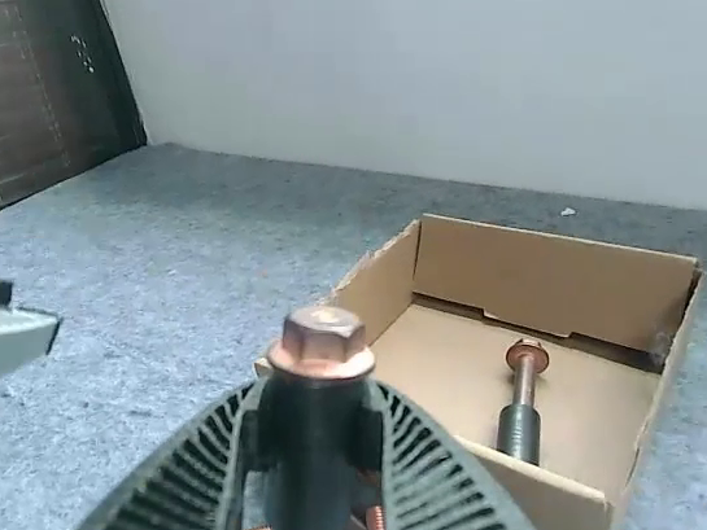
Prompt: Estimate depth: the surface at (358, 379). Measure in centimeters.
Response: 11 cm.

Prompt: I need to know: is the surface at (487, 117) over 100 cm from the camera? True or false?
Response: False.

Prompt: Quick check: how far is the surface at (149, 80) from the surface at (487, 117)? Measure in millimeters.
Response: 428 mm.

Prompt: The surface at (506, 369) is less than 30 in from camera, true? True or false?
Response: True.

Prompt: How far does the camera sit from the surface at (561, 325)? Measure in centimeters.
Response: 31 cm.

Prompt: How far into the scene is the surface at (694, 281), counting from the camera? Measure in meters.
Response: 0.27 m.

